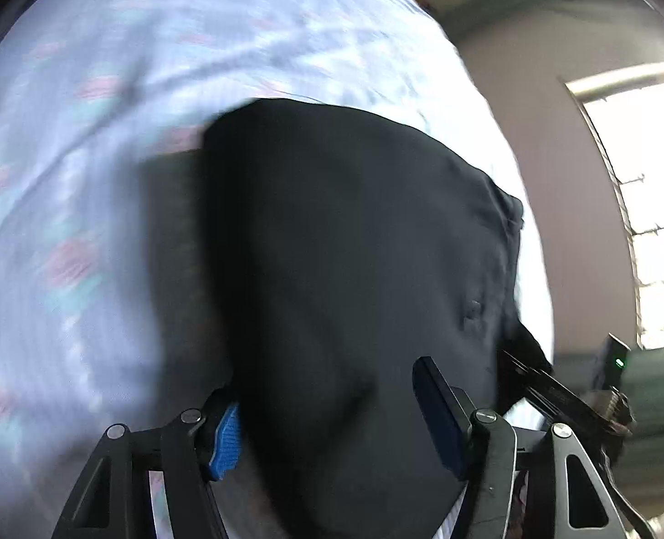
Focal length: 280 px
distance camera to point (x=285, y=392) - 89 millimetres.
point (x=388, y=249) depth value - 127 millimetres.
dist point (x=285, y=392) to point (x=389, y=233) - 83 millimetres.
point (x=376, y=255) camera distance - 122 millimetres.
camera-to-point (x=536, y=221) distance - 1118 millimetres.
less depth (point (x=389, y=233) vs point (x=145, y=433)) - Point (x=145, y=433).
